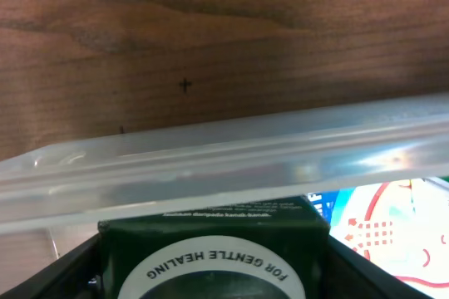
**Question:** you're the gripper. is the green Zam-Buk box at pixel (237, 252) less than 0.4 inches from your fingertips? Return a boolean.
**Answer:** false

